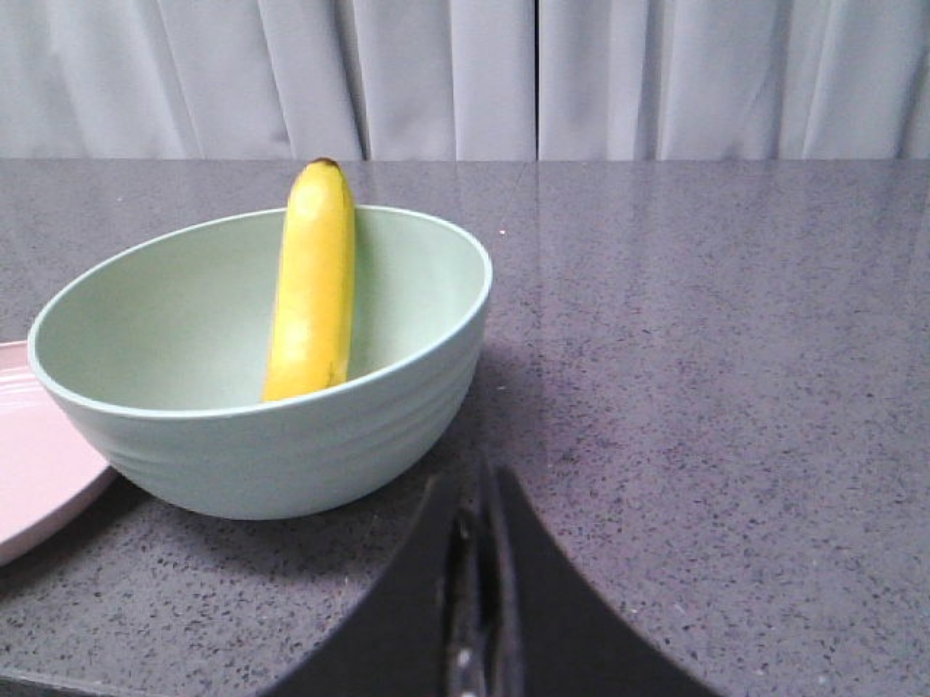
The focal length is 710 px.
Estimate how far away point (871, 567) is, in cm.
28.8
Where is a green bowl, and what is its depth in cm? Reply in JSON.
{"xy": [263, 437], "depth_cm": 24.9}
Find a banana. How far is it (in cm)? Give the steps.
Position in the image: (313, 283)
Edges: (280, 278), (353, 287)
Apparent size = sqrt((353 - 280)**2 + (287 - 278)**2) = 74 px
True size ~ 3.7 cm
Depth = focal length * true size / apparent size = 710 * 3.7 / 74 = 35.5 cm
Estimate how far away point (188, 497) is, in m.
0.281
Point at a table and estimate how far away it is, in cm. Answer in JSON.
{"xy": [727, 321], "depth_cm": 46.1}
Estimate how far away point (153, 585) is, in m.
0.304
